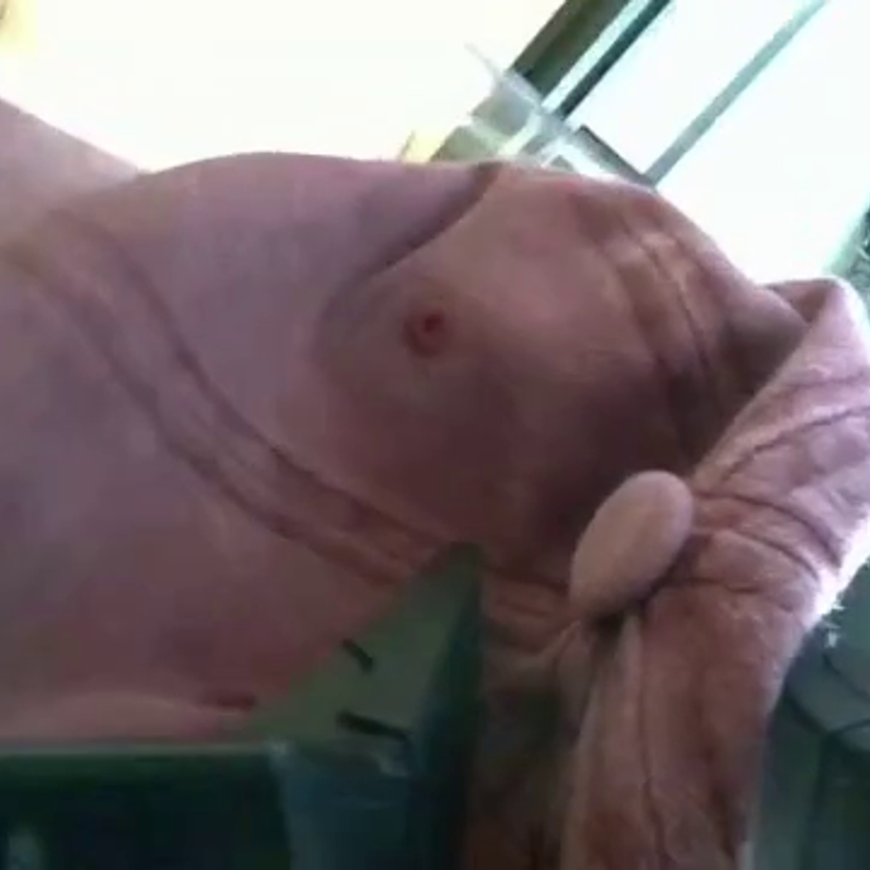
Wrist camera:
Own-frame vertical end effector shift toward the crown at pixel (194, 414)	Up
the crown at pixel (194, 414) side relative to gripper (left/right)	Left
